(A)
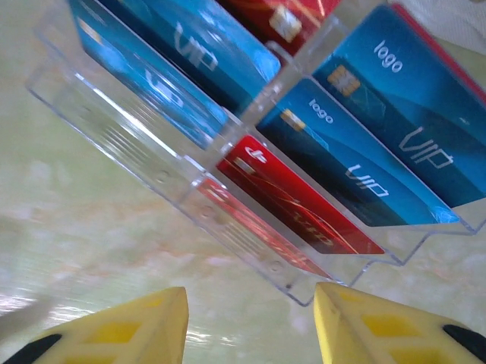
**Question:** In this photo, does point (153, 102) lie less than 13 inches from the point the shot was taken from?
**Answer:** yes

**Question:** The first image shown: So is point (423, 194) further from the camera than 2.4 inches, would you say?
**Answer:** yes

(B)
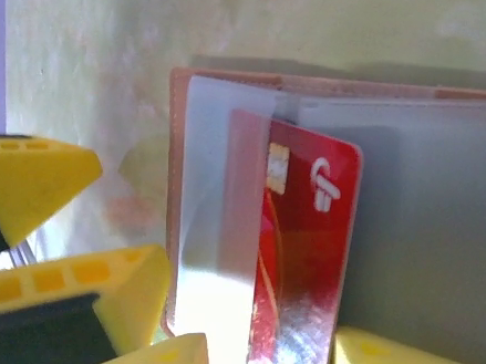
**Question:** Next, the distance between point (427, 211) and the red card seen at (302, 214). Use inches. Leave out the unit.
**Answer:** 1.0

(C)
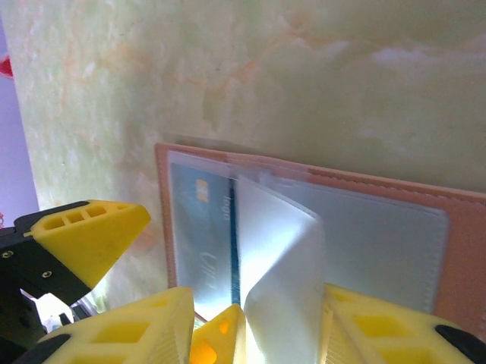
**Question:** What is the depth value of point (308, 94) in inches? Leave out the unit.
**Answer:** 4.2

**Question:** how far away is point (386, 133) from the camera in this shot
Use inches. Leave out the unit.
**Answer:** 3.5

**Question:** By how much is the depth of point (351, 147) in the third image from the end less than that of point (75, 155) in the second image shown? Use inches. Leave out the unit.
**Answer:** 3.8

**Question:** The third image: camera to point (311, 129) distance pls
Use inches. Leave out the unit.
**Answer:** 4.2

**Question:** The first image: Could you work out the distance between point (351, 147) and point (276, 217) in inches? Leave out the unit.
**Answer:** 2.8

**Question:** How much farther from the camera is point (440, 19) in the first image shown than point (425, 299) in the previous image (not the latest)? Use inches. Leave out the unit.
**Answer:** 4.6

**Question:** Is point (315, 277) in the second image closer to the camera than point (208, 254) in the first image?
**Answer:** yes

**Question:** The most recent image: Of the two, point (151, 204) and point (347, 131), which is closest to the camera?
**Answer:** point (347, 131)

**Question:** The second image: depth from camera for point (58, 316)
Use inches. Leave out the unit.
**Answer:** 4.4

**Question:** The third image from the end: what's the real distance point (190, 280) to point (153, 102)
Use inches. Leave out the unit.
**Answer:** 4.6

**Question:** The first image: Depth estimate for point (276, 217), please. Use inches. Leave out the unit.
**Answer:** 7.1

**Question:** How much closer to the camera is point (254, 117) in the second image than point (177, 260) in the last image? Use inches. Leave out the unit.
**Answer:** 2.8

